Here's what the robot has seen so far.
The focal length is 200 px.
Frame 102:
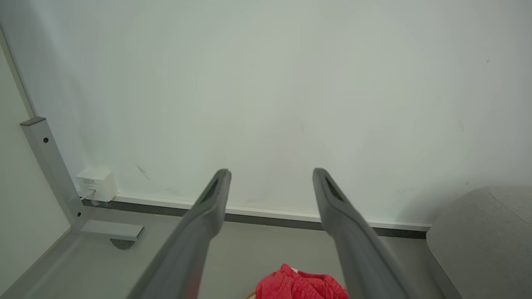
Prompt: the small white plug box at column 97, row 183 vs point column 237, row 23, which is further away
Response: small white plug box at column 97, row 183

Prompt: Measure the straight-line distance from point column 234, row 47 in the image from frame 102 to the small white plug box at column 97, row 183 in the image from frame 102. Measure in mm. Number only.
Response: 563

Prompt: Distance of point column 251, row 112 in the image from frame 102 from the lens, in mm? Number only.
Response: 528

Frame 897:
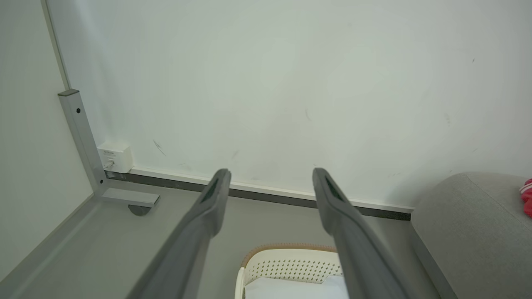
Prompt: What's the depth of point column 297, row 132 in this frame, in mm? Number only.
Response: 643

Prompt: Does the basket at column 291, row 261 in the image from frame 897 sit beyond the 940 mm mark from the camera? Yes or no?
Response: no

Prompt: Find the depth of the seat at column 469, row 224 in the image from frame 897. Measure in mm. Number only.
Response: 472

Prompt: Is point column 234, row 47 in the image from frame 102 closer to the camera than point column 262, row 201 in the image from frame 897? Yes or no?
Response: yes

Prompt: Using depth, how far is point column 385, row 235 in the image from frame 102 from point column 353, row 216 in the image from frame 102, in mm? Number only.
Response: 810

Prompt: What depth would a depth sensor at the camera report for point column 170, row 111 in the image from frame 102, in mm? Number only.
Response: 529

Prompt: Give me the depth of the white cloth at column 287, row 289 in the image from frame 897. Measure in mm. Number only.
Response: 471

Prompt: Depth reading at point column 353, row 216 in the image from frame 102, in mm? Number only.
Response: 74

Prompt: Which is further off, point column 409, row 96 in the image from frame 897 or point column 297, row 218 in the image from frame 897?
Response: point column 297, row 218 in the image from frame 897

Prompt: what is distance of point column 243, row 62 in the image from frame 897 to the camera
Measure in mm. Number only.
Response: 541

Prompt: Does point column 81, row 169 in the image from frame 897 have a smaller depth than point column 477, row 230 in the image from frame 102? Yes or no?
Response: no

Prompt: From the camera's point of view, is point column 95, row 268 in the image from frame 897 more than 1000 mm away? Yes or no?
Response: no

